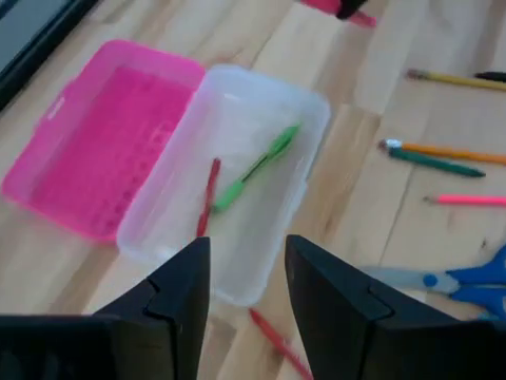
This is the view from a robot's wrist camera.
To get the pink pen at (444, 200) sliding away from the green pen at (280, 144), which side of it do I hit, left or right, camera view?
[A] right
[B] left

[B]

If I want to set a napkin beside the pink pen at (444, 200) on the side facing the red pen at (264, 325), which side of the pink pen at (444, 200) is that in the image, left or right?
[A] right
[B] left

[B]

